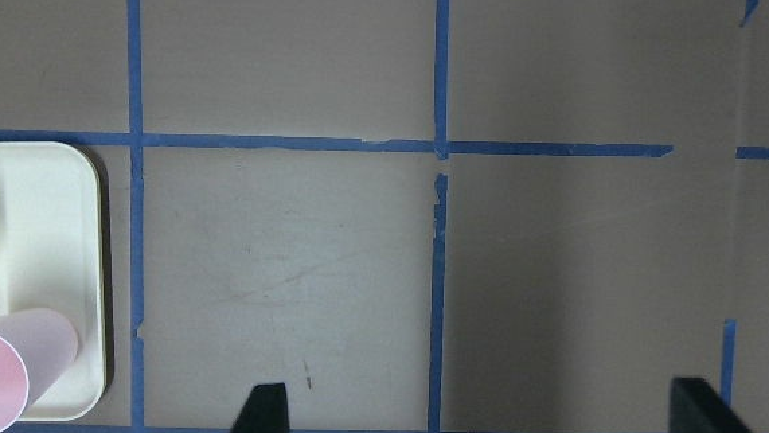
The left/right gap between the gripper fingers and the cup measures 29.3 centimeters to the left.
